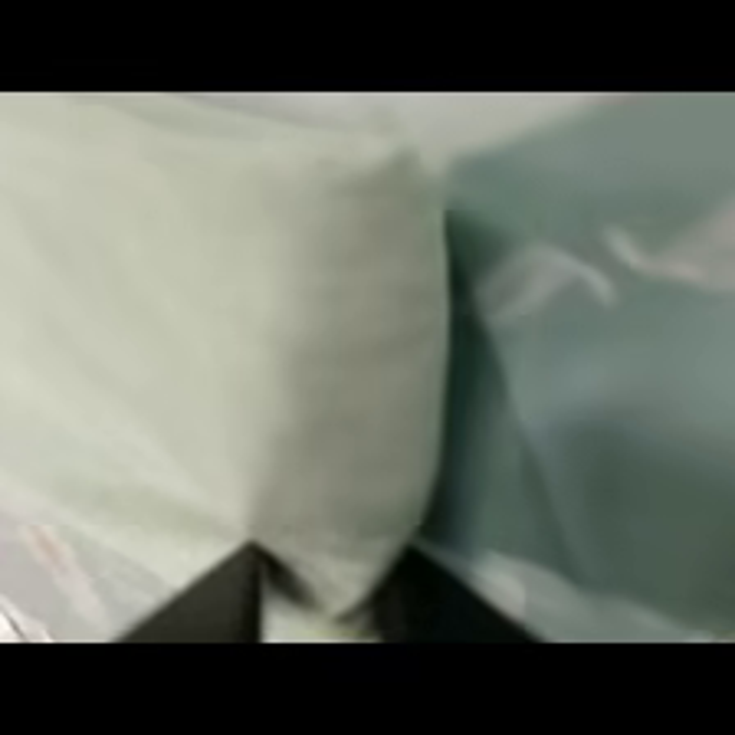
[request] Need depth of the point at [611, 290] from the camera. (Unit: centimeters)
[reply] Its depth is about 10 centimeters.
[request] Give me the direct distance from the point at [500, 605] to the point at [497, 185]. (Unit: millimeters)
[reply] roughly 81 millimeters
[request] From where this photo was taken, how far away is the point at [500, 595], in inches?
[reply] Roughly 6 inches.
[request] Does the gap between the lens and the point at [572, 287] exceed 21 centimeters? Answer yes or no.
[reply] no
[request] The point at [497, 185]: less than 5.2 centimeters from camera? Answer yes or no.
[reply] no
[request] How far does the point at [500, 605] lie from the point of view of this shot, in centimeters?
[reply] Around 14 centimeters.
